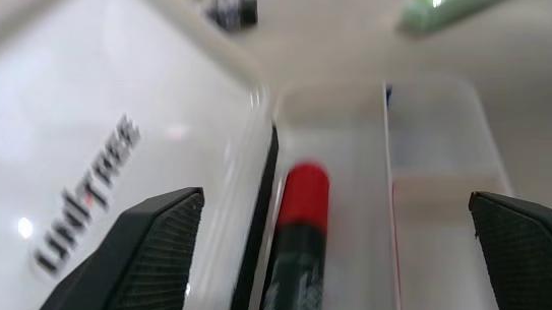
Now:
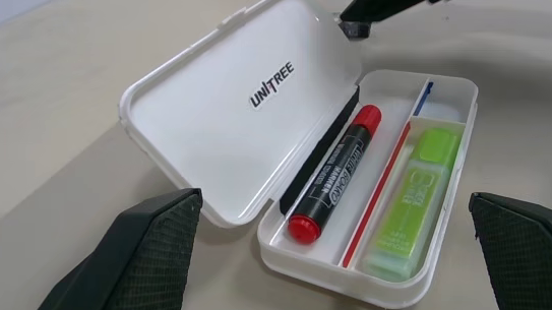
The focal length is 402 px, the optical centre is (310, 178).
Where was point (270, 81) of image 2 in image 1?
[86, 183]
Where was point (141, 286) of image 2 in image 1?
on the gripper
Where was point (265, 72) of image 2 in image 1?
[66, 164]
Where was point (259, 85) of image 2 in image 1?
[56, 207]
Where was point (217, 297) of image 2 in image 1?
out of view
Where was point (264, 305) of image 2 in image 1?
out of view
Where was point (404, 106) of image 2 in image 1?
[352, 134]
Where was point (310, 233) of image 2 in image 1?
out of view
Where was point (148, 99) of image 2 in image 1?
out of view
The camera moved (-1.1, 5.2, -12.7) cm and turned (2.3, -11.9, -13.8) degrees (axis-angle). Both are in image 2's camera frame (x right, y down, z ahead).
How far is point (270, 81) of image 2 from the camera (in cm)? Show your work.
Match in image 1: (86, 183)
Lens distortion: small
Without the rotation = (86, 183) rotated by (-2.3, 11.9, 13.8) degrees = (188, 158)
Disparity in x = 188 - 270 = -82 px
Pixels from centre = 188 - 310 = -122 px
Depth = (focal length * move right - pixels from centre * move ahead) / disparity = (402 * (-1.1) - (-122) * (-12.7)) / (-82) = (-442.2 - 1549.4) / (-82) = -1991.6 / (-82) = 24.3 cm
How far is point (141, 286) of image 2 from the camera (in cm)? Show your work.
Match in image 1: it moves with the camera, so can't triangulate
Estimated depth ≈ 6.8 cm
